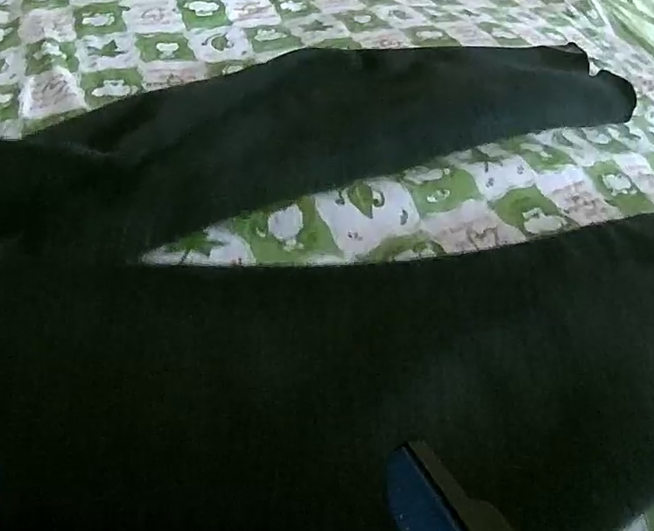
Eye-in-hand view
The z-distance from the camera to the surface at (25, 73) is 29 cm.
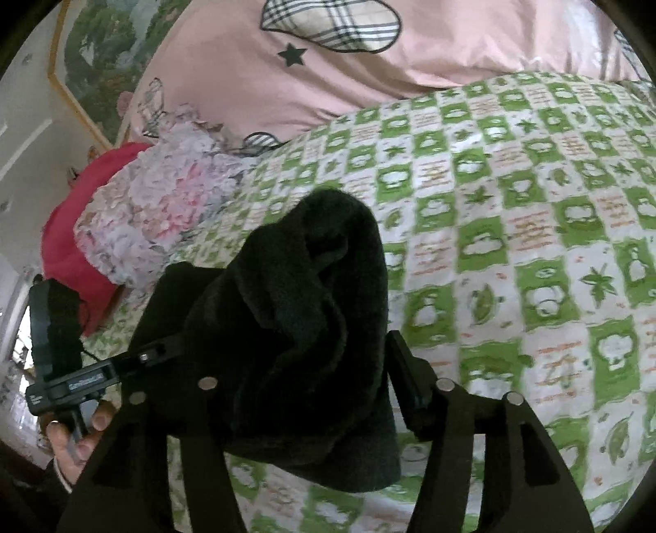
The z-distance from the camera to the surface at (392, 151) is 26 cm.
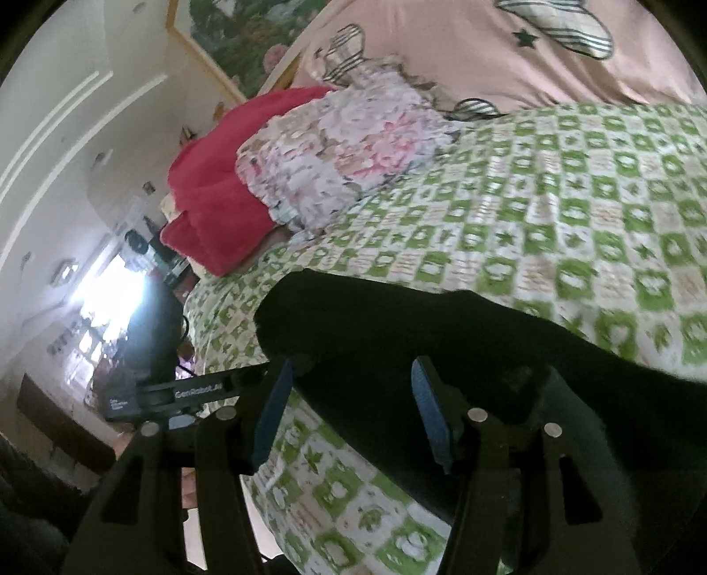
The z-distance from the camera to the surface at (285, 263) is 55 cm.
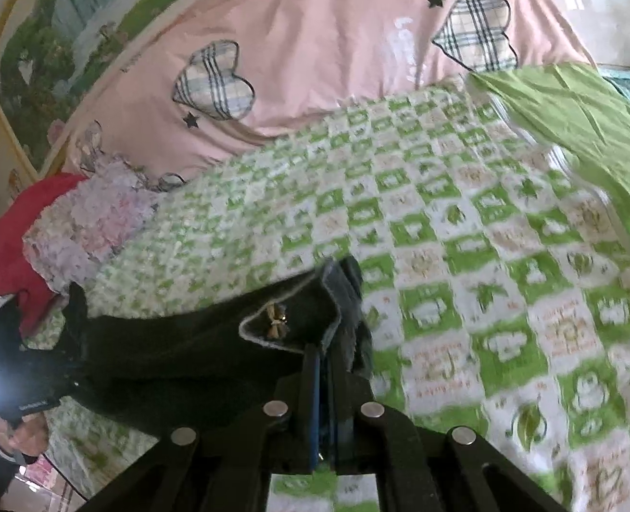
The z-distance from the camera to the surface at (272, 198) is 46 cm.
